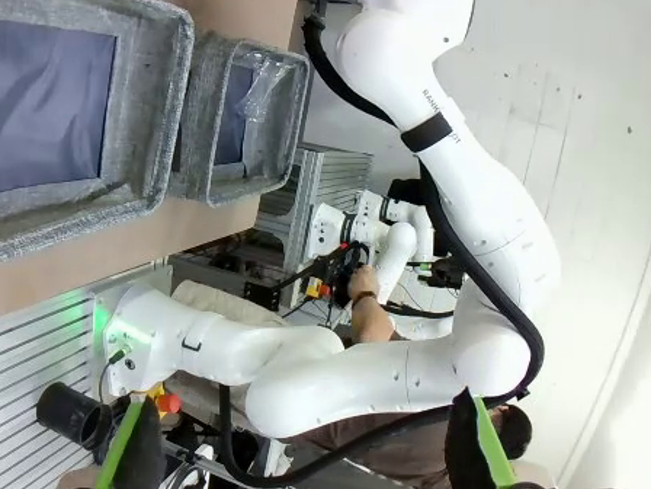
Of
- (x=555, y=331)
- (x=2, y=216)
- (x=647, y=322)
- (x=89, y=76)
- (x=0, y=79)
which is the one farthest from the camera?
(x=555, y=331)

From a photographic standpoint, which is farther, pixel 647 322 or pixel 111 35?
pixel 647 322

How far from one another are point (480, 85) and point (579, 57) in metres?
0.672

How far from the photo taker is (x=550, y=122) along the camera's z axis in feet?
9.920

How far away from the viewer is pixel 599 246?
9.965ft

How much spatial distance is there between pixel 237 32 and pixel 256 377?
534mm

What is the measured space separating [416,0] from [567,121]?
2.875m

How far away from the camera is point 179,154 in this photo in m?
0.646

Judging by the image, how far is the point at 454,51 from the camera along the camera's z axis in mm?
3130

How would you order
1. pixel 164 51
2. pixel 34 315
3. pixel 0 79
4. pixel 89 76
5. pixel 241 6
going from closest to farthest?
pixel 0 79, pixel 89 76, pixel 164 51, pixel 34 315, pixel 241 6

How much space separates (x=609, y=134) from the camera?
2907 mm

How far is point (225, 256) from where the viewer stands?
234.8 centimetres

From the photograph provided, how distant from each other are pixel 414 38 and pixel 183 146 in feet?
1.024

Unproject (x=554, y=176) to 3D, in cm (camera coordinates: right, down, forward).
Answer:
(143.4, -43.0, 307.4)

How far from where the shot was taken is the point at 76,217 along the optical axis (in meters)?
0.452

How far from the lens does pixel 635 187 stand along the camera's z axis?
289.7 centimetres

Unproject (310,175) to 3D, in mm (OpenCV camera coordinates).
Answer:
(-54, -257, 1949)

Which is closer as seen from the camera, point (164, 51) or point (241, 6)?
point (164, 51)

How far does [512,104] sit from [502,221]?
2.853 metres

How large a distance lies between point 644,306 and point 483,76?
178.4 cm

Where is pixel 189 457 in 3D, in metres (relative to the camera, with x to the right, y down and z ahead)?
(-0.296, 0.473, 1.076)

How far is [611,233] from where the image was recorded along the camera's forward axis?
2.999m

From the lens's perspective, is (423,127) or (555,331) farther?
(555,331)
